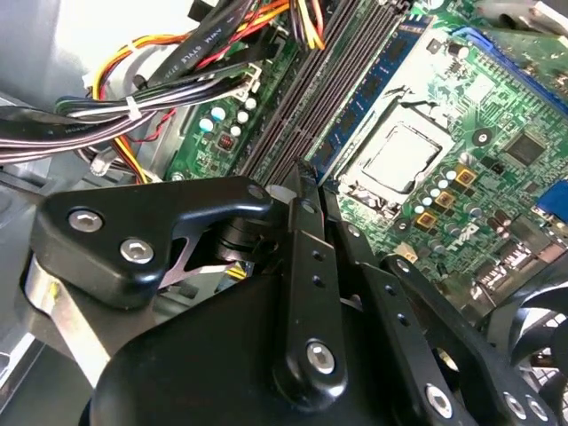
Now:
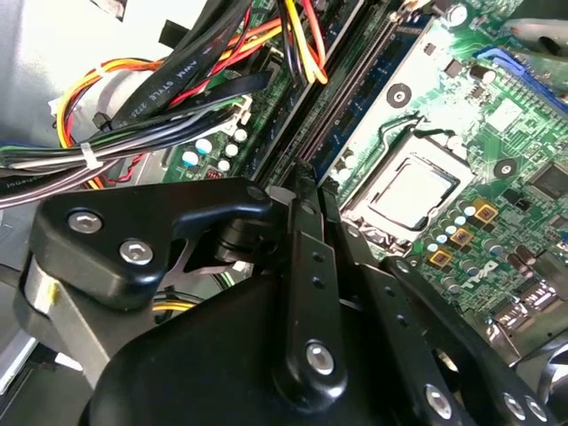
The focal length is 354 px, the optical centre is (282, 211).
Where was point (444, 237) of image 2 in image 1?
[429, 199]
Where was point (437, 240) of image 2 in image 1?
[423, 203]
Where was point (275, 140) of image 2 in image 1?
[280, 108]
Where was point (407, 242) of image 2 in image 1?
[397, 205]
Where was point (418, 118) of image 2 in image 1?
[404, 90]
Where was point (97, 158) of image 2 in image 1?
[138, 109]
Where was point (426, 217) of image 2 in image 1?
[413, 181]
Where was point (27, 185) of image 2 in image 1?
[80, 132]
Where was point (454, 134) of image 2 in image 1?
[436, 105]
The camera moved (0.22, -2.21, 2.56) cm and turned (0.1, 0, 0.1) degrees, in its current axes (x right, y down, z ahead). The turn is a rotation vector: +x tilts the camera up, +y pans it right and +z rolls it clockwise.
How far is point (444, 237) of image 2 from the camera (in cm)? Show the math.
Match in image 1: (429, 199)
Lens distortion: small
Corrected for the turn = (429, 199) rotated by (-0.1, 0, -0.1) degrees = (429, 199)
Disparity in y = 199 - 237 = -38 px
Pixels from centre = 199 - 211 = -12 px
Depth = (focal length · move down - pixels from centre · move ahead) / disparity = (354 · (-2.21) - (-12) · 2.56) / (-38) = (-782.34 - (-30.72)) / (-38) = -751.62 / (-38) = 19.8 cm
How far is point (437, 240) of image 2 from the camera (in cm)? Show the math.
Match in image 1: (423, 203)
Lens distortion: small
Corrected for the turn = (423, 203) rotated by (-0.1, 0, -0.1) degrees = (423, 203)
Disparity in y = 203 - 240 = -37 px
Pixels from centre = 203 - 211 = -8 px
Depth = (focal length · move down - pixels from centre · move ahead) / disparity = (354 · (-2.21) - (-8) · 2.56) / (-37) = (-782.34 - (-20.48)) / (-37) = -761.86 / (-37) = 20.6 cm
